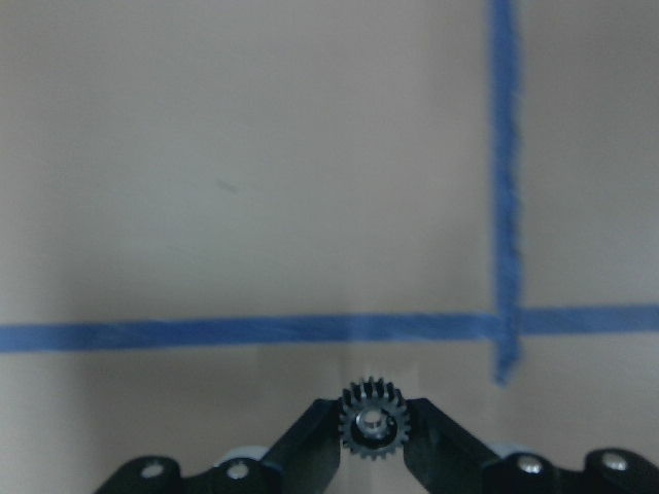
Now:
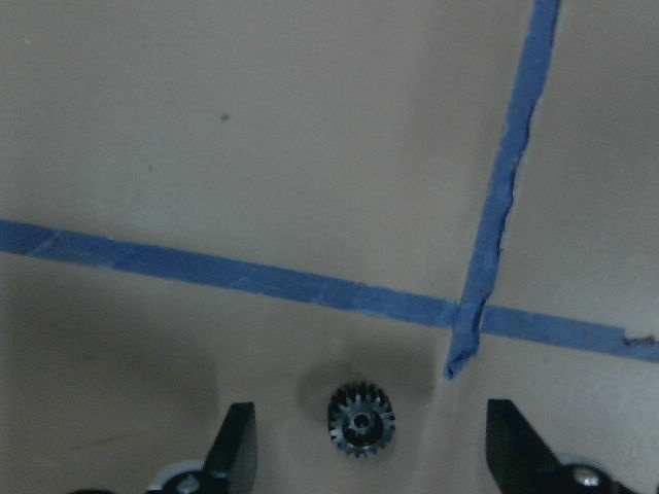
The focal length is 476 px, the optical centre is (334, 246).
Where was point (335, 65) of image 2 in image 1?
[430, 173]
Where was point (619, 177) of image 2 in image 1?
out of view
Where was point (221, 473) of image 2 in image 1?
on the gripper
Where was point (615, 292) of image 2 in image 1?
out of view
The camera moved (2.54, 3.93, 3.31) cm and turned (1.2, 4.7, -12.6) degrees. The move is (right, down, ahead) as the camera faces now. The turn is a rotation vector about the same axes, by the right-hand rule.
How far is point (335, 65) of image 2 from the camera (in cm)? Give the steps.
In image 1: (430, 173)
Lens distortion: small
With the camera's turn undone = (430, 173) rotated by (-1.2, -4.7, 12.6) degrees = (402, 202)
Parallax in y = 202 - 65 = 137 px
Pixels from centre = 202 - 246 = -44 px
Depth = (focal length · move down - pixels from centre · move ahead) / parallax = (476 · 3.93 - (-44) · 3.31) / 137 = (1870.68 - (-145.64)) / 137 = 2016.32 / 137 = 14.7 cm
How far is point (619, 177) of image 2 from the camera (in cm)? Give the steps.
In image 1: out of view, so can't triangulate
Depth by eye ≈ 15.8 cm
